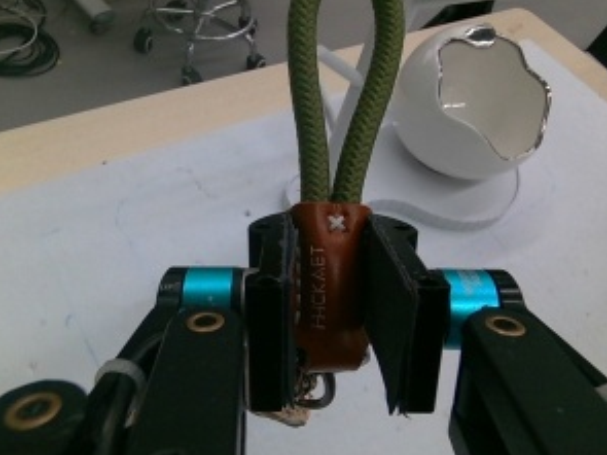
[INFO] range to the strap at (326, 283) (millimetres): 91
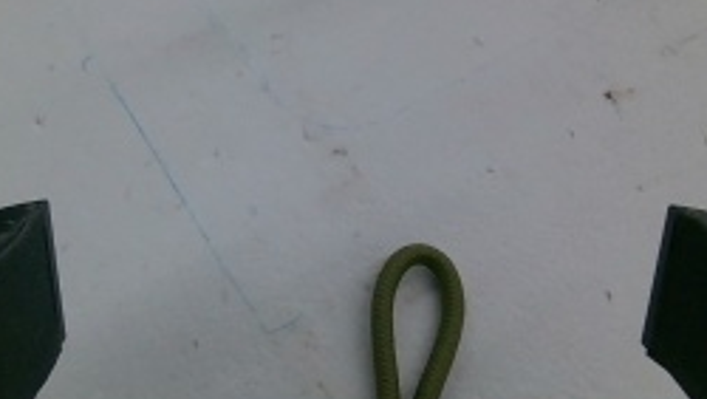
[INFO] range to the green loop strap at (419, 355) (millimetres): 199
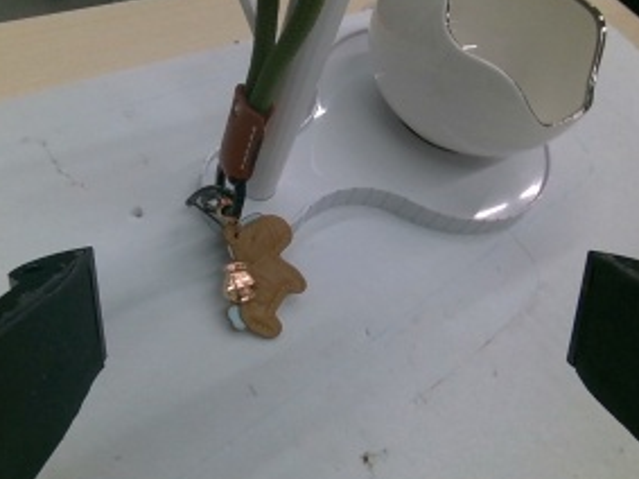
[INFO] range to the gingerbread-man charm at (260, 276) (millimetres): 227
